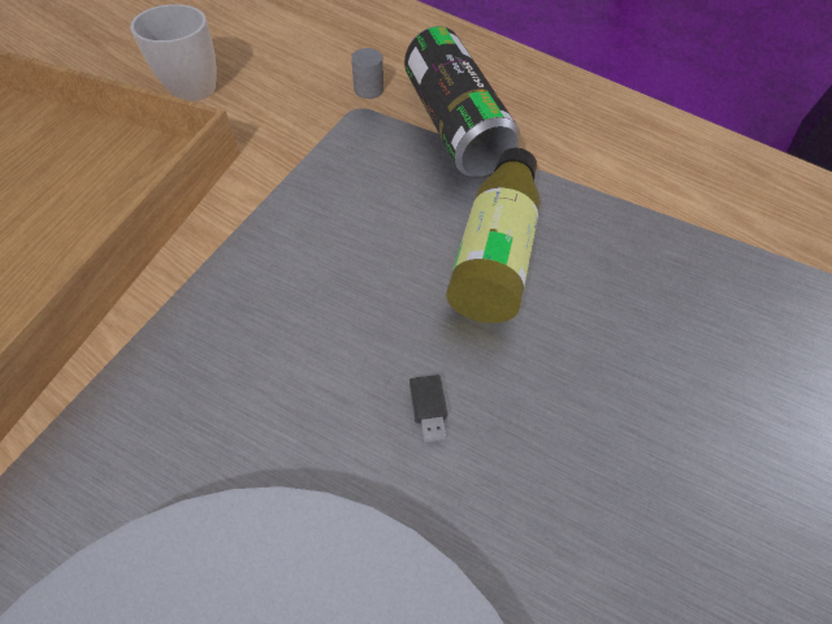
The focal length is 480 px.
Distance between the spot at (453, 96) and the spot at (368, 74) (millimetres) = 97
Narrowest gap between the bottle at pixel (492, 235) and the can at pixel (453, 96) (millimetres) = 6
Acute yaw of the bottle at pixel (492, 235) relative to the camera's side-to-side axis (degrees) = 74
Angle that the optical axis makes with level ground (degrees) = 58
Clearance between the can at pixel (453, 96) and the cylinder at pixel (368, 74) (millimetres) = 19
